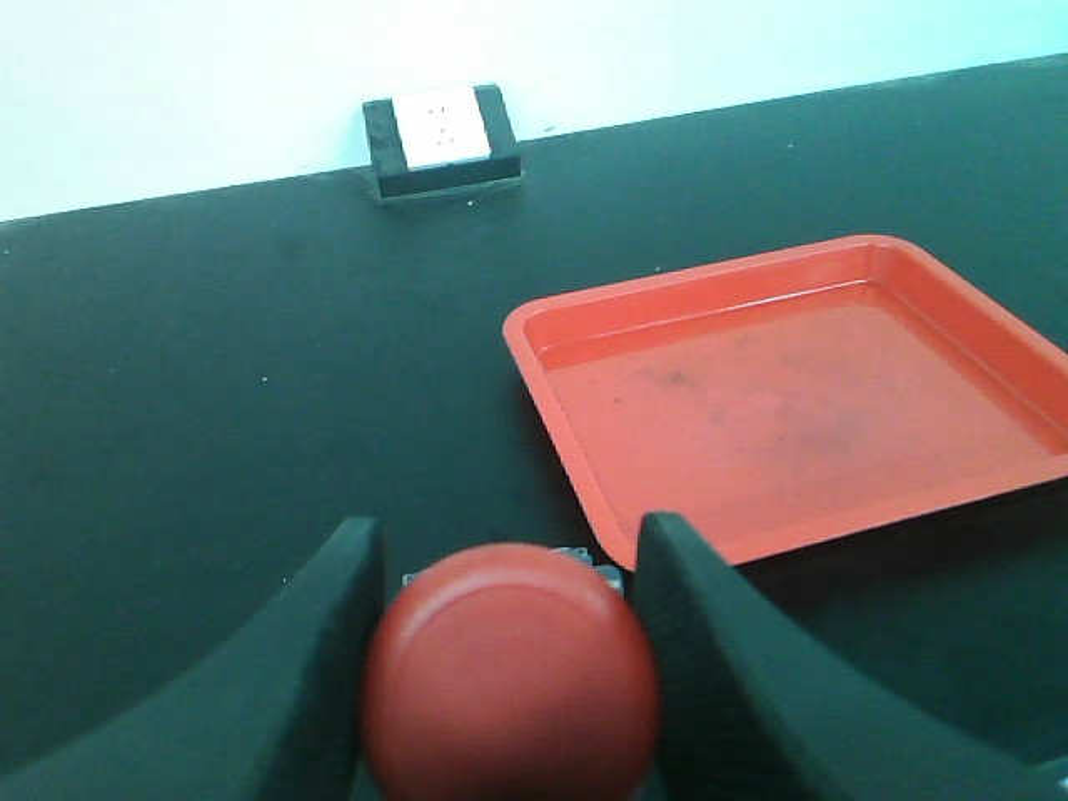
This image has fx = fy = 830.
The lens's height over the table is 36.9 cm.
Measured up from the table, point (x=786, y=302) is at 0.0 cm.
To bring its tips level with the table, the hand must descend 27.2 cm.
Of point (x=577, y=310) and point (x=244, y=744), point (x=577, y=310) is lower.
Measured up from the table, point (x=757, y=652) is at 29.5 cm.
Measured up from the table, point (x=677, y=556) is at 28.8 cm.
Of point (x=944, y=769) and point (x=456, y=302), point (x=456, y=302) is lower.
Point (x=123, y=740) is 30.6 cm above the table.
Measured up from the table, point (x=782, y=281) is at 1.7 cm.
